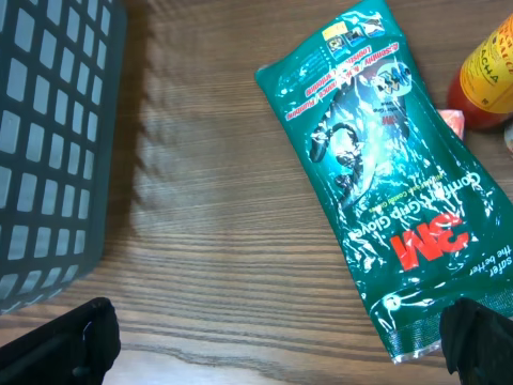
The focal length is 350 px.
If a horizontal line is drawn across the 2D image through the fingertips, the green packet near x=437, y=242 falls above it.
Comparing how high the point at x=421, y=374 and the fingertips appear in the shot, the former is lower.
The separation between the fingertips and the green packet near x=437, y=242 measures 214 mm.
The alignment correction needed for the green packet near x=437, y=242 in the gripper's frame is 120 mm right and 82 mm down.
